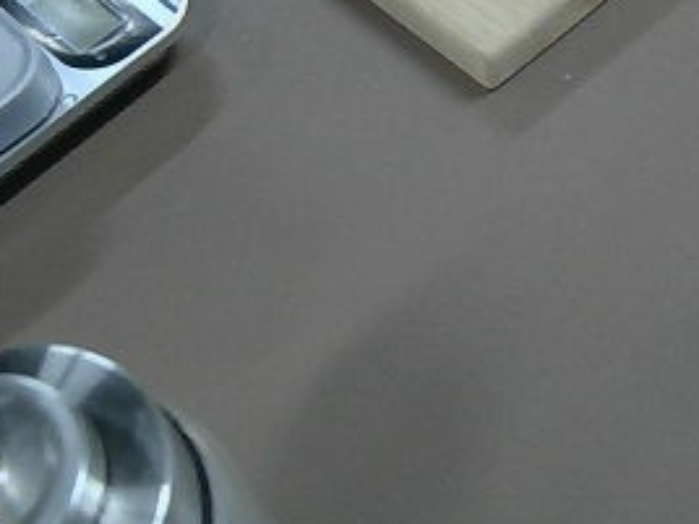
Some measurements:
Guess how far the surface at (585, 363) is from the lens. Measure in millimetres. 344
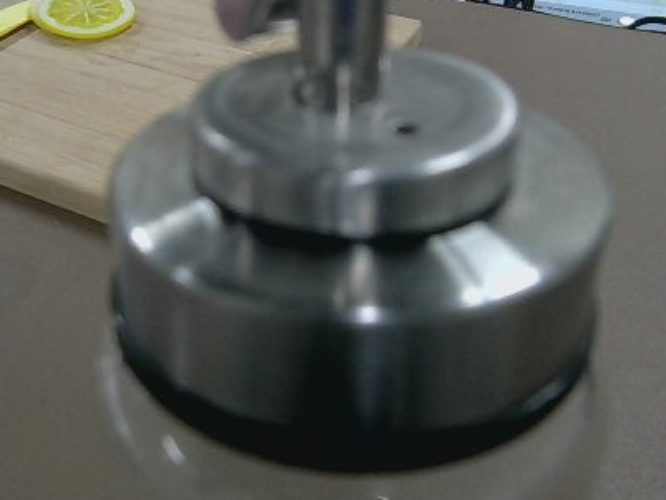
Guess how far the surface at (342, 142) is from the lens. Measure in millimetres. 217
